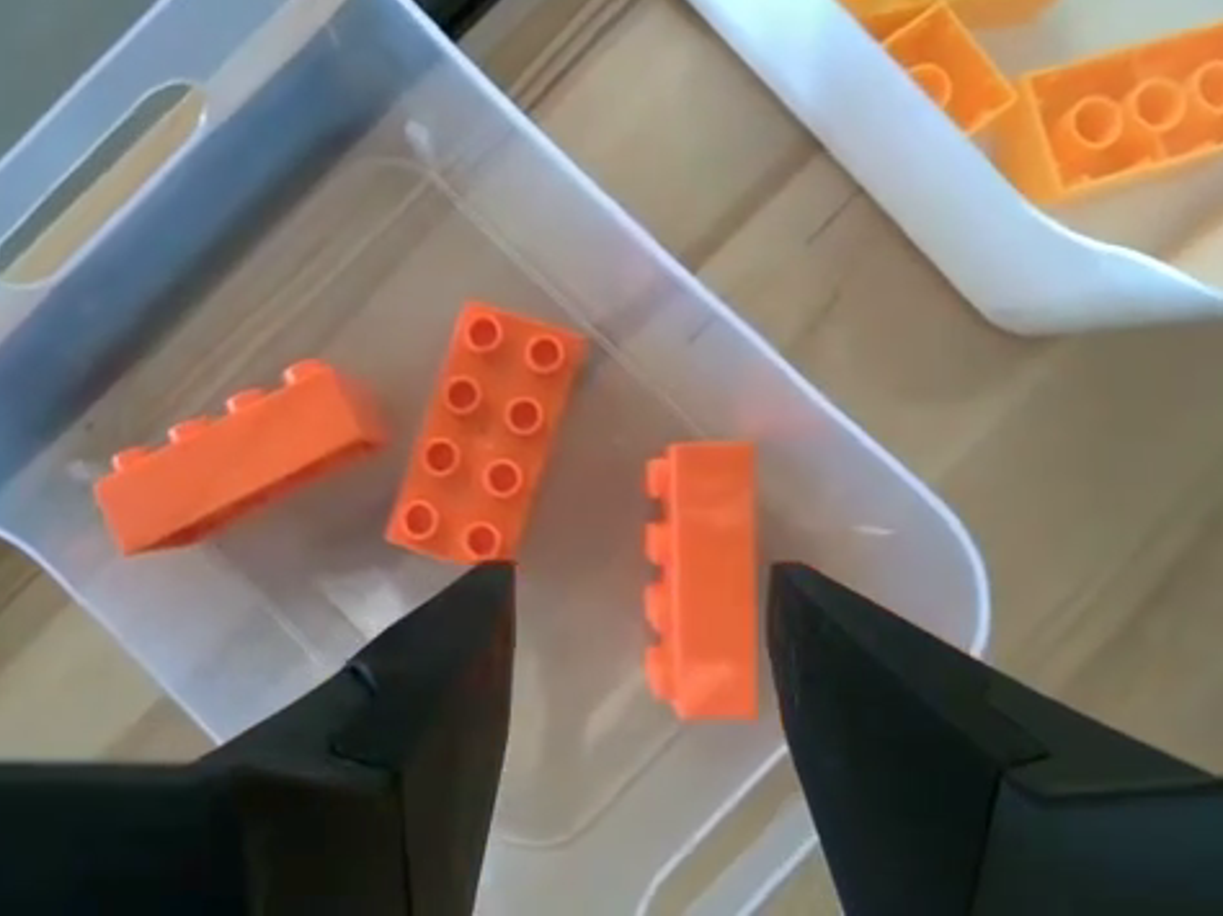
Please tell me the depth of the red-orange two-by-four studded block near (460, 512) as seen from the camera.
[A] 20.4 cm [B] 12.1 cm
[A]
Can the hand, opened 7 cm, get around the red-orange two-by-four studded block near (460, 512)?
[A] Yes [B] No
[A]
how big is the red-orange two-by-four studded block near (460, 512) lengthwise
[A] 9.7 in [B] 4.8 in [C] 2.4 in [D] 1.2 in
[C]
